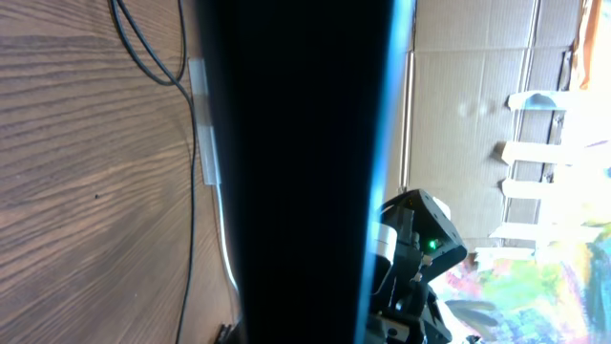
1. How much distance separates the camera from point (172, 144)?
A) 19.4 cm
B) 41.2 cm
B)
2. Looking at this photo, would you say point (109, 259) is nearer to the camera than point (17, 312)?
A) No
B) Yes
A)
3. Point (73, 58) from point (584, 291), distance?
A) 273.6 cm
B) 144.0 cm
B)
